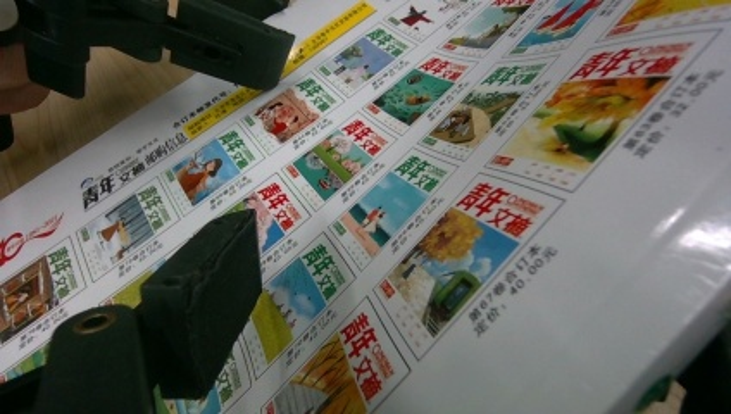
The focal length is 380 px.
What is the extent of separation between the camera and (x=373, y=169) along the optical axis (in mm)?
122

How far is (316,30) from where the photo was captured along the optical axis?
160mm

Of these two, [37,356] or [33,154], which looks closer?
[37,356]

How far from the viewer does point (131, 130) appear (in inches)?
6.19

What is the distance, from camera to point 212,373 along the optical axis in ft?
0.207

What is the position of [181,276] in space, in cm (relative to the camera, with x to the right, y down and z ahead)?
(-2.9, 1.1, 6.0)

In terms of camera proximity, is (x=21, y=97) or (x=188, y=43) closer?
(x=188, y=43)

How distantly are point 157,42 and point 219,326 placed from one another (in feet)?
0.333

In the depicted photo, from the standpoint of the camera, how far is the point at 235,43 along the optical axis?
130 mm

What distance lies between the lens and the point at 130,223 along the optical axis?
135 millimetres

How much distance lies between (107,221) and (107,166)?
27 millimetres

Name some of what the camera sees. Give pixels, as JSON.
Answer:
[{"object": "cover", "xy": [431, 173]}]

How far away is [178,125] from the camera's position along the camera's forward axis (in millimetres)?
152

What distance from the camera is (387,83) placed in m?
0.138

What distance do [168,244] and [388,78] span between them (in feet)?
0.321

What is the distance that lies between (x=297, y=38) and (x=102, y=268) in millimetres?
116

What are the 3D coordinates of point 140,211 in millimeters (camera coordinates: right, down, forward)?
(-82, 2, 137)
